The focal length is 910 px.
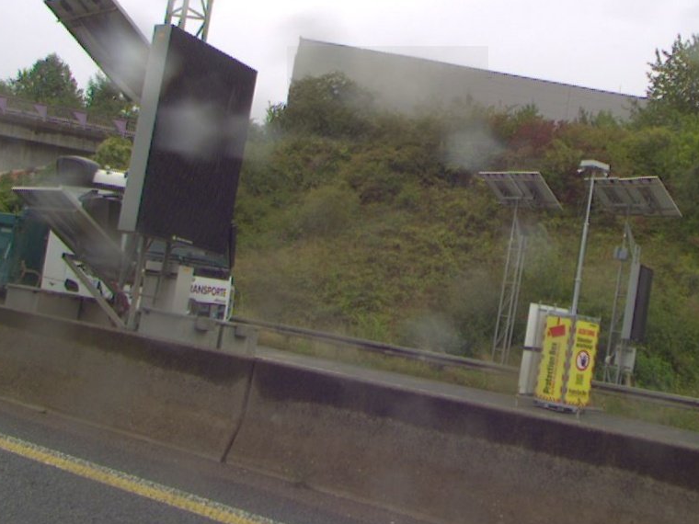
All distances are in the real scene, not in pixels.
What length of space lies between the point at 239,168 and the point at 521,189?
1903 cm

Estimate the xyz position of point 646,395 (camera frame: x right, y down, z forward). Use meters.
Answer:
(7.64, 3.31, 22.89)

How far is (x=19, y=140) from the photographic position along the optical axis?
53.8m

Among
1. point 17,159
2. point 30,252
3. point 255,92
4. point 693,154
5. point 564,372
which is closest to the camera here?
point 255,92

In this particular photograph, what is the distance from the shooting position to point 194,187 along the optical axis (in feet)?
31.8

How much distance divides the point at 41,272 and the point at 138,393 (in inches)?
292

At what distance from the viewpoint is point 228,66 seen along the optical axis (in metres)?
9.93

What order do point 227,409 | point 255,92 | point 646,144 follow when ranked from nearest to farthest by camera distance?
point 227,409
point 255,92
point 646,144

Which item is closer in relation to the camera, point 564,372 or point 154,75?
point 154,75

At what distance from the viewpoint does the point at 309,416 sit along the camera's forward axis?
679cm

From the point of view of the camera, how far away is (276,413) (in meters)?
6.94

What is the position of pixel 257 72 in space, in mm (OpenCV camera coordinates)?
(-1004, -2018, 10139)

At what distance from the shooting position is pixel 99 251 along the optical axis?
34.3 ft

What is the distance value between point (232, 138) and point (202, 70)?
0.83 metres

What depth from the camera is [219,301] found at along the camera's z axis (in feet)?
46.2

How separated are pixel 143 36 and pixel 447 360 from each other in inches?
695

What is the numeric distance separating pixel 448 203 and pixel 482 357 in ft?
44.0

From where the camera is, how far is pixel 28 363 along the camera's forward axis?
28.1 ft

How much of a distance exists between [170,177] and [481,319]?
796 inches

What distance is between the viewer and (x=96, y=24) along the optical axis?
10524mm

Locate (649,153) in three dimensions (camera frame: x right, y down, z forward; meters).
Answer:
(13.25, -4.57, 39.29)

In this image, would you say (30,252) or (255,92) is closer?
(255,92)

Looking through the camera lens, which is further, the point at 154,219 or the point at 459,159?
the point at 459,159
